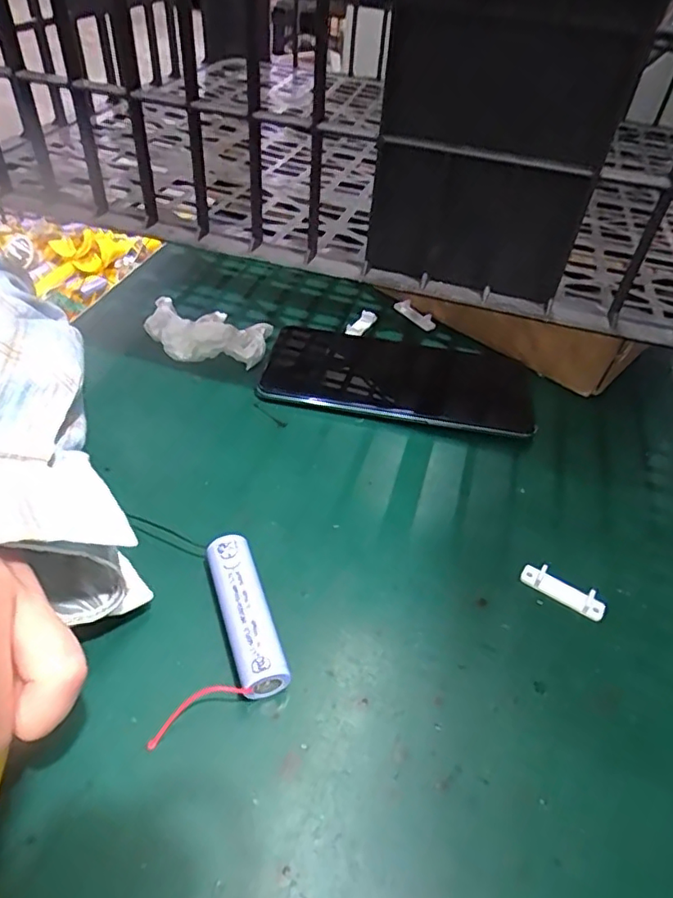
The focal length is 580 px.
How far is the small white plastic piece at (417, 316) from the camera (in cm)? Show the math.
Edges: (396, 302), (435, 329)
Physical span ≈ 3.3 cm
Span in the image = √((435 − 396)² + (329 − 302)²) = 47 px
Depth = focal length × physical span ÷ span in the image = 580 × 3.3 ÷ 47 = 40.7 cm
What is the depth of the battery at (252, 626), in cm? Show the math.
Edges: (222, 535), (271, 697)
Physical span ≈ 6.7 cm
Span in the image = √((271 − 222)² + (697 − 535)²) = 169 px
Depth = focal length × physical span ÷ span in the image = 580 × 6.7 ÷ 169 = 23.0 cm
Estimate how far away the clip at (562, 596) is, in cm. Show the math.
Edges: (523, 569), (605, 611)
Physical span ≈ 4.2 cm
Span in the image = √((605 − 523)² + (611 − 569)²) = 92 px
Depth = focal length × physical span ÷ span in the image = 580 × 4.2 ÷ 92 = 26.5 cm
